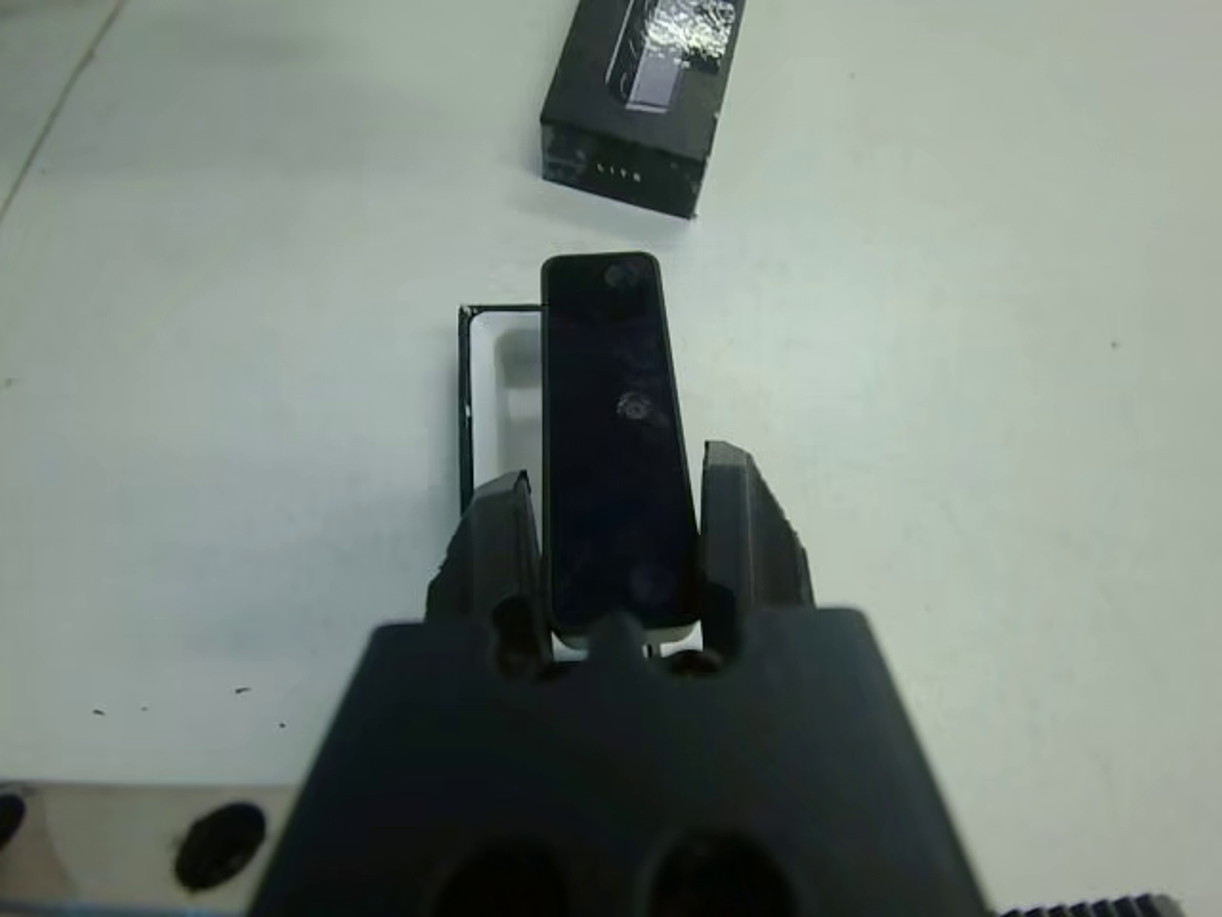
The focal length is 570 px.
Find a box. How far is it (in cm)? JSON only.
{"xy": [642, 71], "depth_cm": 18.5}
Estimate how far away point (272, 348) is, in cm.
17.3
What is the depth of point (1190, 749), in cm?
18.2
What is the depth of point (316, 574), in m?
0.161
